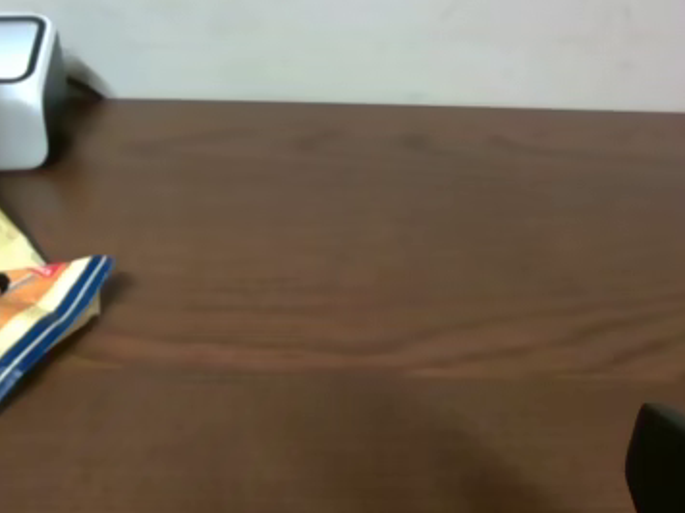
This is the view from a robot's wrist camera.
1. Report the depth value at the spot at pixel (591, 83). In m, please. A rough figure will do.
0.59 meters.
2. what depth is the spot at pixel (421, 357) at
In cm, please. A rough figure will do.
32 centimeters.
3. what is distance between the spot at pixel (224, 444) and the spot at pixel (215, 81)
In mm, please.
391 millimeters.
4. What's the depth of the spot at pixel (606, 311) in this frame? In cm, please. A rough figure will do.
36 centimeters.
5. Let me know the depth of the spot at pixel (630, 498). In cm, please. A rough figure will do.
26 centimeters.
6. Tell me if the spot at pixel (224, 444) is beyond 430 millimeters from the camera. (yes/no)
No.
